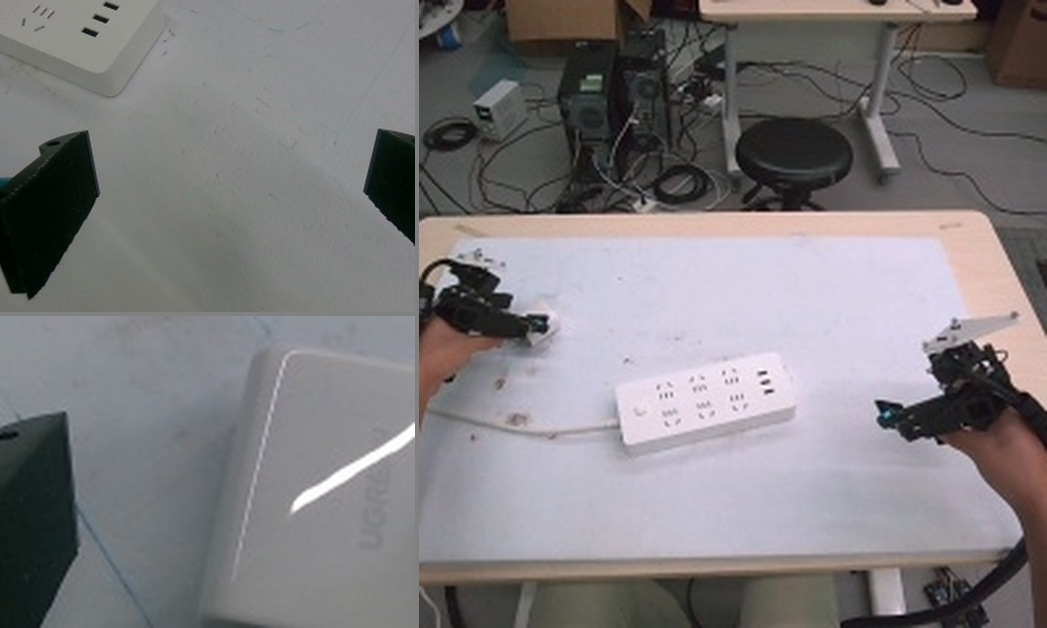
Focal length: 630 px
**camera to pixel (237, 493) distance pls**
9.9 centimetres

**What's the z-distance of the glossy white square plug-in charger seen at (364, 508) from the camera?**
9.7 centimetres

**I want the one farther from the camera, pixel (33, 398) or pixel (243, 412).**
pixel (33, 398)

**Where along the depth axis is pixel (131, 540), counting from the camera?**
12.3 centimetres

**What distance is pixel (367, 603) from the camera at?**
9.1 centimetres

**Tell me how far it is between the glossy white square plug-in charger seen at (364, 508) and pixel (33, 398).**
7.5 centimetres

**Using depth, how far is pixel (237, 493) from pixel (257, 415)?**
1.4 centimetres

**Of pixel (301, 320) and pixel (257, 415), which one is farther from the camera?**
pixel (301, 320)

